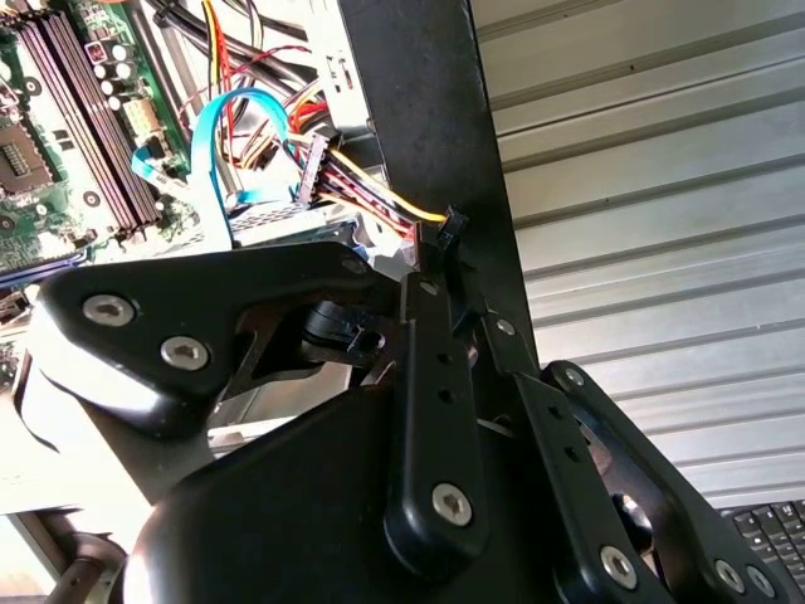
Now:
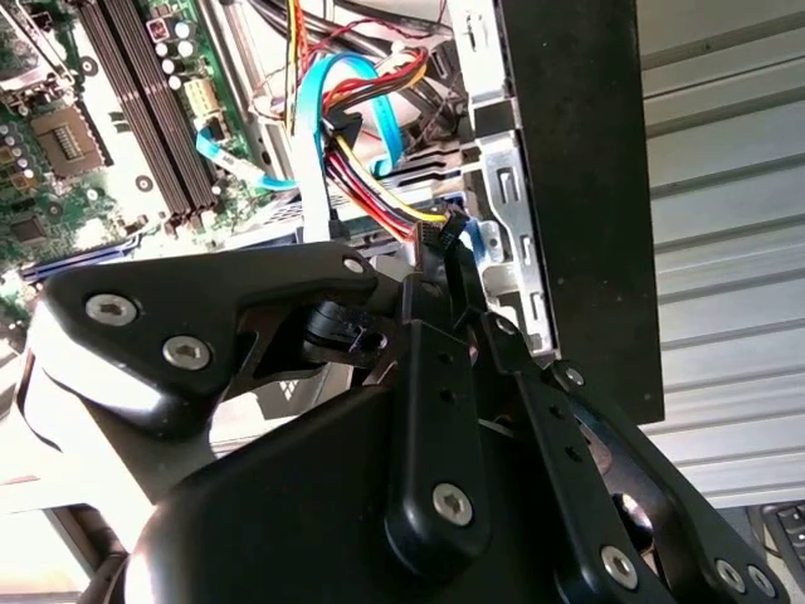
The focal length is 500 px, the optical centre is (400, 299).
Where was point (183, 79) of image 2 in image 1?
[122, 100]
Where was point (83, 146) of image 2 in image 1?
[30, 163]
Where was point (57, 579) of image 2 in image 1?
[24, 583]
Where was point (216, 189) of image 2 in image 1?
[160, 205]
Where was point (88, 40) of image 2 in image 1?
[31, 61]
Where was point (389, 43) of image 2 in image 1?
[311, 69]
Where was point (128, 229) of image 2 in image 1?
[78, 243]
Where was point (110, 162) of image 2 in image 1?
[57, 178]
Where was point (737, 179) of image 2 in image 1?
[667, 194]
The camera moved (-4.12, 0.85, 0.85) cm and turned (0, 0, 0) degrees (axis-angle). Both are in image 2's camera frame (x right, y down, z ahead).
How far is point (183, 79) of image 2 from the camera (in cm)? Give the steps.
In image 1: (122, 100)
Lens distortion: small
With the camera's turn undone = (122, 100) rotated by (0, 0, 0) degrees = (122, 100)
Shift in x = 122 - 183 = -61 px
Pixels from centre = 122 - 400 = -278 px
Depth = (focal length * move right - pixels from centre * move ahead) / shift = (500 * (-4.12) - (-278) * 0.85) / (-61) = (-2060 - (-236.3)) / (-61) = -1823.7 / (-61) = 29.9 cm
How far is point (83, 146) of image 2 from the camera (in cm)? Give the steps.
In image 1: (30, 163)
Lens distortion: small
With the camera's turn undone = (30, 163) rotated by (0, 0, 0) degrees = (30, 163)
Shift in x = 30 - 83 = -53 px
Pixels from centre = 30 - 400 = -370 px
Depth = (focal length * move right - pixels from centre * move ahead) / shift = (500 * (-4.12) - (-370) * 0.85) / (-53) = (-2060 - (-314.5)) / (-53) = -1745.5 / (-53) = 32.9 cm
